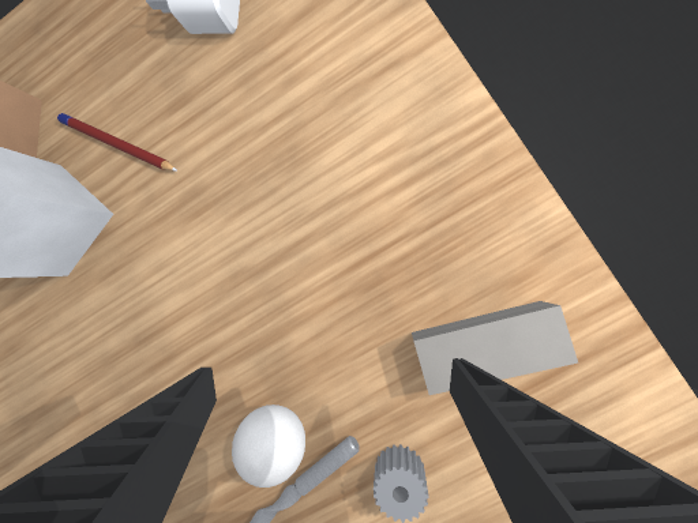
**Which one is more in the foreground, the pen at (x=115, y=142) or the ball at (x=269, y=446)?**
The ball.

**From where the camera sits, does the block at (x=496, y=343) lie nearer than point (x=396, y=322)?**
Yes.

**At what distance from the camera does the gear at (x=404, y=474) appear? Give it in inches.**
6.9 inches.

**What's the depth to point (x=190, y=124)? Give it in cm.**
22.3 centimeters.

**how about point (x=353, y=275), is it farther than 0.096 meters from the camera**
Yes.

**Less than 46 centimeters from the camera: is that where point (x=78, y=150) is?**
Yes.

